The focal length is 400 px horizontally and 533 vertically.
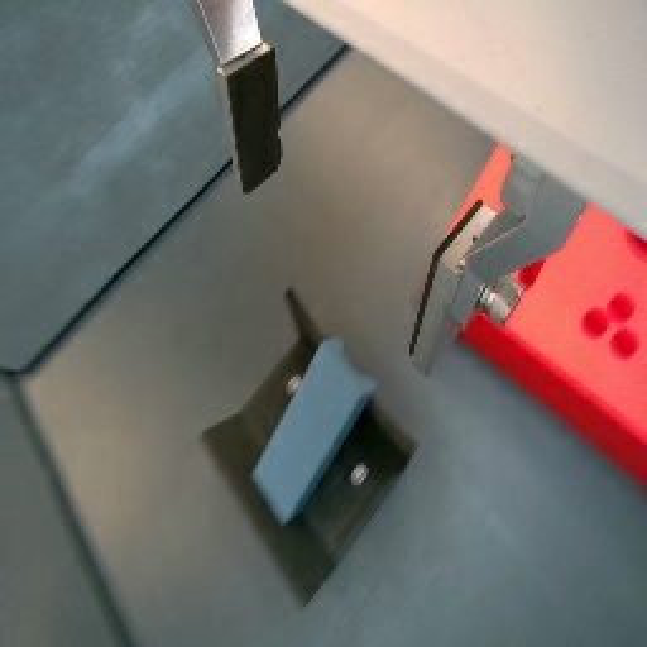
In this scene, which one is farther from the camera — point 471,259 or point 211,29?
point 211,29

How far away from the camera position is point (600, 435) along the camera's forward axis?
0.924 feet

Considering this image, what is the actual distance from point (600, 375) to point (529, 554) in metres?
0.107

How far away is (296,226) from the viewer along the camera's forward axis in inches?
15.18

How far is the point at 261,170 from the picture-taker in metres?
0.162

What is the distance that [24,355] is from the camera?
0.369m

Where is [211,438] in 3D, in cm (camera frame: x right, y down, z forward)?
(-8.0, 6.6, 30.0)

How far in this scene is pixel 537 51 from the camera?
0.064 metres

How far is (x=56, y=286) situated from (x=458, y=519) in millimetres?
386

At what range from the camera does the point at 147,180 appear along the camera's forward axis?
0.386 metres

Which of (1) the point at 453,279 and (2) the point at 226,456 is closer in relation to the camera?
(1) the point at 453,279

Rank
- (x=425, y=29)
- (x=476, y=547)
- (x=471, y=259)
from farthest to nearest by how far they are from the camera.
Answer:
(x=476, y=547) → (x=471, y=259) → (x=425, y=29)

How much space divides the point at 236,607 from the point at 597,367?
28.8 cm

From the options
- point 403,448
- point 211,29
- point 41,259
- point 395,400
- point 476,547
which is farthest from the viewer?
point 41,259

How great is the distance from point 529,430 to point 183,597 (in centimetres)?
28.6

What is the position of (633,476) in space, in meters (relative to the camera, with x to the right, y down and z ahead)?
(0.231, 0.084, 0.285)

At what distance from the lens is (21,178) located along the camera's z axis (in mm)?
349

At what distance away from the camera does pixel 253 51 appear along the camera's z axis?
13.9 cm

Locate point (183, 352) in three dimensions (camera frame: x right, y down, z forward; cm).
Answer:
(-12.2, 2.0, 36.1)

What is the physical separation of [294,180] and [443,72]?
0.339 metres

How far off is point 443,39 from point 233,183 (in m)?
0.362

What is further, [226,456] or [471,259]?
[226,456]

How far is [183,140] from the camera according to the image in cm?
39.3
